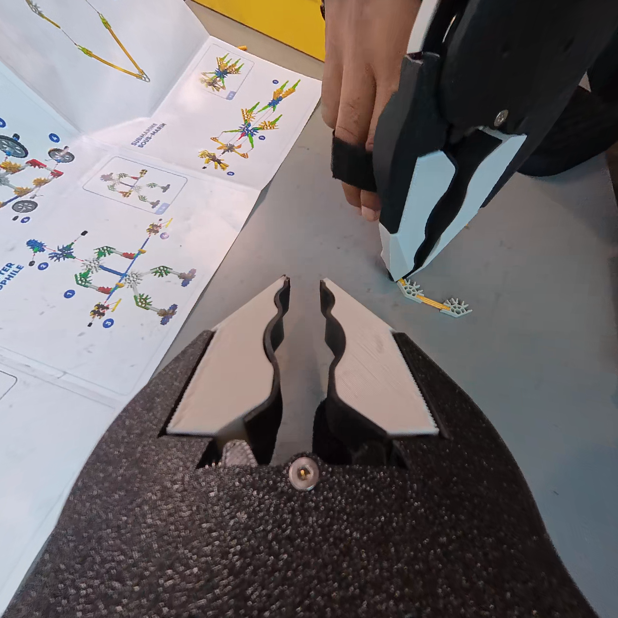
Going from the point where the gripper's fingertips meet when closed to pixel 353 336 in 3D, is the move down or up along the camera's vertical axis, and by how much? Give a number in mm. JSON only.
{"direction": "down", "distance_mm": 24}

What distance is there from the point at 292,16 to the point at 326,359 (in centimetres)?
41.3

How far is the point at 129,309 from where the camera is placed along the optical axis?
17.9cm

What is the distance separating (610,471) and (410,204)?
203mm

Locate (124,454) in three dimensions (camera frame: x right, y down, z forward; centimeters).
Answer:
(-4.2, 3.3, 5.9)

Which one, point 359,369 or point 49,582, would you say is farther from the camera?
point 359,369

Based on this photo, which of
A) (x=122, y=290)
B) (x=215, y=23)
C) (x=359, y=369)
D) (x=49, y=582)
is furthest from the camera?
(x=215, y=23)

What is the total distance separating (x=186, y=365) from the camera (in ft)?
0.269

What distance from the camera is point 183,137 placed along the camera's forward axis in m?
0.255

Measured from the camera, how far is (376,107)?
0.123 m

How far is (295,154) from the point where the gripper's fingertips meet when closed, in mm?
176

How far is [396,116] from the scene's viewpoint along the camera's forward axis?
0.319ft

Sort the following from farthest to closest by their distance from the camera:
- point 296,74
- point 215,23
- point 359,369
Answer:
1. point 215,23
2. point 296,74
3. point 359,369

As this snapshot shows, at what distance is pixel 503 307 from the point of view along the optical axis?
0.661 feet

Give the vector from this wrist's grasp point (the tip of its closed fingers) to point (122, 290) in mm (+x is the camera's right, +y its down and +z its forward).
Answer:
(-133, 1, 32)

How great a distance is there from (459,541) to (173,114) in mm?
366

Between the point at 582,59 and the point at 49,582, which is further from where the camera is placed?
the point at 582,59

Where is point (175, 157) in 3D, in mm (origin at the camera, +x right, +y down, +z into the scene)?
(-125, -141, 242)

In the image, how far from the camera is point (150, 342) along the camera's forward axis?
0.170m

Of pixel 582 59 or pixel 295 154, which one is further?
pixel 295 154

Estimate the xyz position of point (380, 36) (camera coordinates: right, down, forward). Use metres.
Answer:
(0.029, -0.111, 0.106)

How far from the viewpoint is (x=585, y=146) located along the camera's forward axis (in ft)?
0.888

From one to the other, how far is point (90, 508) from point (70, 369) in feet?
0.497

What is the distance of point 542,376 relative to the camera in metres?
0.181

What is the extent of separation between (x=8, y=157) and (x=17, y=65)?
0.070 metres

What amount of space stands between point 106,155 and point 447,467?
13.03 inches

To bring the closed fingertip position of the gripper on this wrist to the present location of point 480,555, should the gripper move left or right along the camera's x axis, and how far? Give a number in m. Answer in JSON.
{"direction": "right", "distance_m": 0.028}
